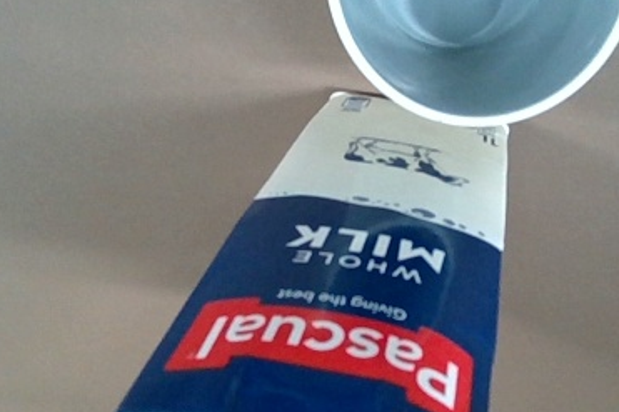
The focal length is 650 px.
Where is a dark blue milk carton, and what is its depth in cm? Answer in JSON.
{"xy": [311, 391], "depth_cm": 10.2}
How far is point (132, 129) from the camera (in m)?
0.29
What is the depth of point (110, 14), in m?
0.27
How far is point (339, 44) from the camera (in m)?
0.27
